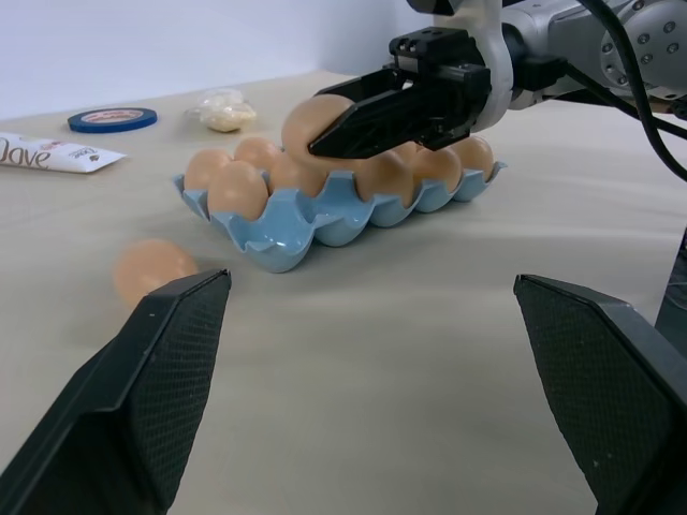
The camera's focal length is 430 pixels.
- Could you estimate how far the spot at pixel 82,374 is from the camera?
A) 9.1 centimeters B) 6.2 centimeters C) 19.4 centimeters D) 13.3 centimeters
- B)
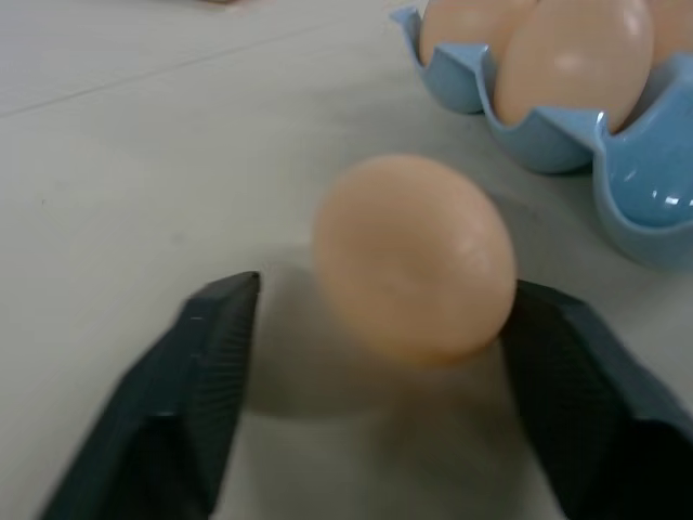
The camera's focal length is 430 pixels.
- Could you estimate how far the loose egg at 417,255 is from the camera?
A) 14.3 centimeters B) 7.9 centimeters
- B)
